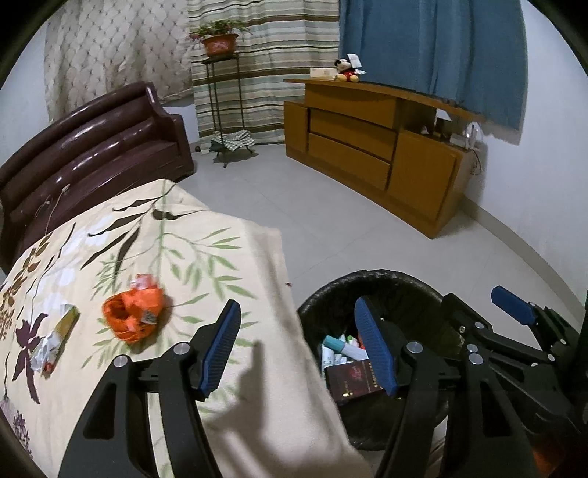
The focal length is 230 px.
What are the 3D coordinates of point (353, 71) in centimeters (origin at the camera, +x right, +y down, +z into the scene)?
(35.0, -109.2, 106.0)

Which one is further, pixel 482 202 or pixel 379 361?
pixel 482 202

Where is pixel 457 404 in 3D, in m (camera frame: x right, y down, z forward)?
(0.054, 0.053, 0.048)

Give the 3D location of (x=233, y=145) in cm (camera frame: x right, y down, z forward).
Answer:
(-52.9, -84.7, 169.1)

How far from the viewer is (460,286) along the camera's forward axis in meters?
0.840

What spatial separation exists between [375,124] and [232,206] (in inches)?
37.30

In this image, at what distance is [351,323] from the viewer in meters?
0.360

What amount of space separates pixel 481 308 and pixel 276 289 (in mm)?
1043

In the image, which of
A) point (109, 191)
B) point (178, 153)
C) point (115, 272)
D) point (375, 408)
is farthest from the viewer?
point (178, 153)

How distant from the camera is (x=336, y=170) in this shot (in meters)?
1.443

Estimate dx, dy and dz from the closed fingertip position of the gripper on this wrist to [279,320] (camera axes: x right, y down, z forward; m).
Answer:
(-0.013, 0.020, 0.032)

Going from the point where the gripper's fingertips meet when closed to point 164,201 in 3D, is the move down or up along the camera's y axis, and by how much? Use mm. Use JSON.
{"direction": "up", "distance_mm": 110}

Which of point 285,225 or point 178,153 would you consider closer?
point 285,225

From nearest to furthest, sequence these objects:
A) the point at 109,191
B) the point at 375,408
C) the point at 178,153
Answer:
the point at 375,408
the point at 109,191
the point at 178,153

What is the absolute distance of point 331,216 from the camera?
121.9 centimetres

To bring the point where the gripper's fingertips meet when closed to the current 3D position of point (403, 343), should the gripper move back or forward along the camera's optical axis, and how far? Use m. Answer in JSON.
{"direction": "back", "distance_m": 0.053}

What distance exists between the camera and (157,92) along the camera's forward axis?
148.0cm

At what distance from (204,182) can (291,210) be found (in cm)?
79.8

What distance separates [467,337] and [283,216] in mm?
1171

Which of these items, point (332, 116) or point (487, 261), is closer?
point (487, 261)

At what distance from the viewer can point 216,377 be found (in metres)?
0.072

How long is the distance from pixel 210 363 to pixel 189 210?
27.6 cm

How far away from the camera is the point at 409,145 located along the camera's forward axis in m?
0.902

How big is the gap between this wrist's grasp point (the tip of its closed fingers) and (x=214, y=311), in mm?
69

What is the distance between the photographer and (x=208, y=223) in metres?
0.234

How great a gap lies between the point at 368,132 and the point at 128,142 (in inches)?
73.51

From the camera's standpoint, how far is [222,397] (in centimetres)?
11.2
